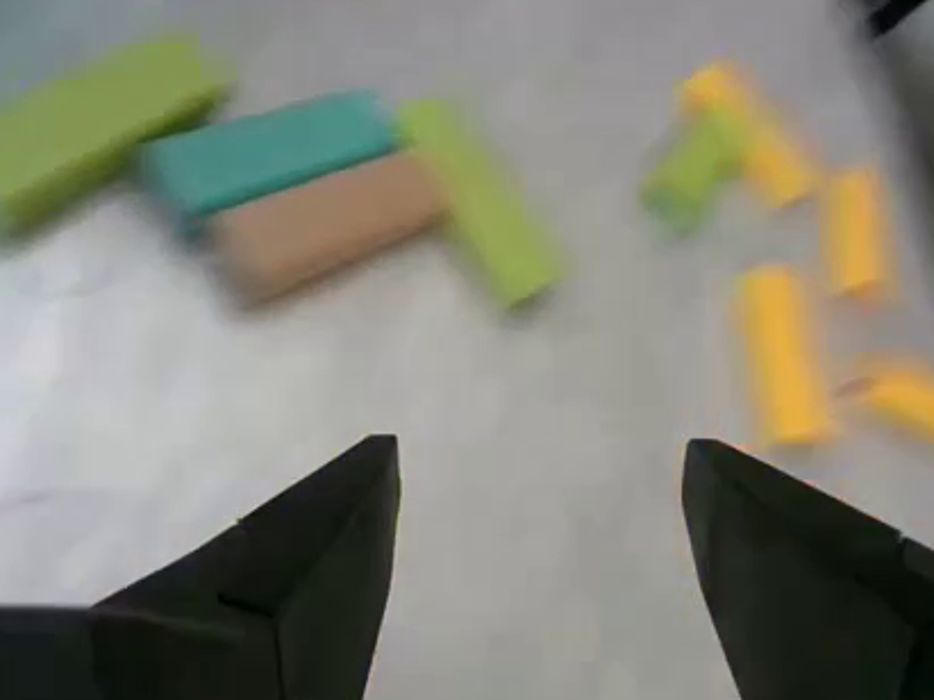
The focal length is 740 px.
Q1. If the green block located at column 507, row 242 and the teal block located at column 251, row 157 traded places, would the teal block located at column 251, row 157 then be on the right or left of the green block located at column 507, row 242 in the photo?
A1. right

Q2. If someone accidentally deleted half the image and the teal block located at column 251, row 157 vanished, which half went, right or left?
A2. left

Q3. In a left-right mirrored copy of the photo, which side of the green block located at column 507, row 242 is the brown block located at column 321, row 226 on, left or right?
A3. right

